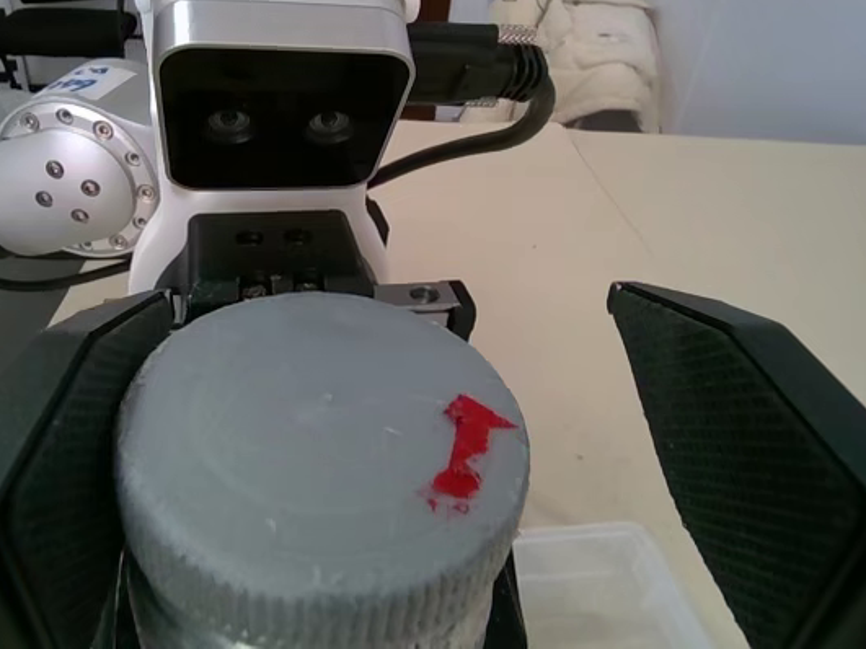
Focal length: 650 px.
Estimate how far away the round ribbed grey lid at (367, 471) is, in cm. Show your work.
Real size ≈ 4.3 cm
Edge pixels: (116, 471), (529, 471)
Apparent size = 529 - 116 = 413 px
Distance = focal length * real size / apparent size = 650 * 4.3 / 413 = 6.8 cm
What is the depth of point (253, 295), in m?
0.116
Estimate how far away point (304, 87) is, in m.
0.107
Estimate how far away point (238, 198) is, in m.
0.135
